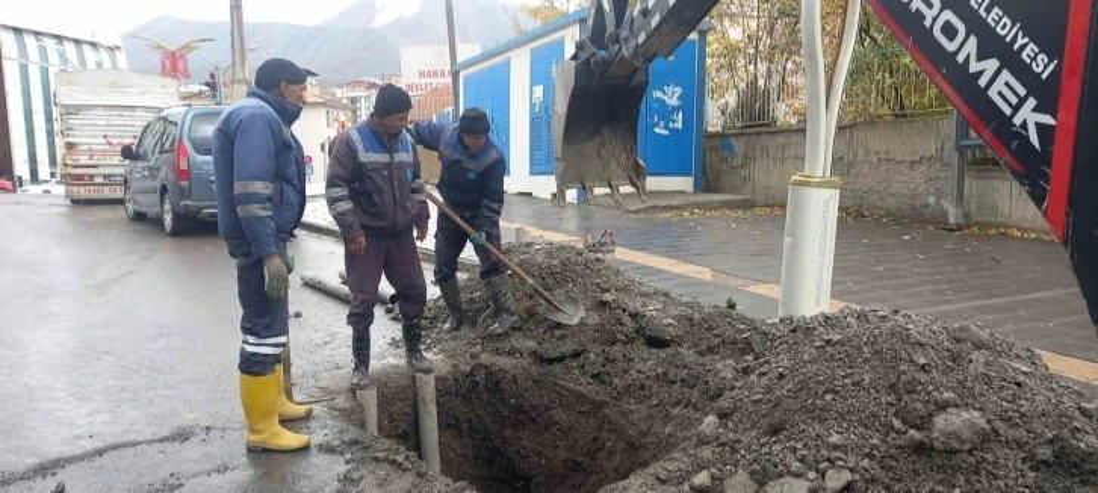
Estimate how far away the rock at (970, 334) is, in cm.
358.0
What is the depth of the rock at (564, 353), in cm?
508.6
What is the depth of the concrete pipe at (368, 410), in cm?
438.3
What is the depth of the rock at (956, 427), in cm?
288.7
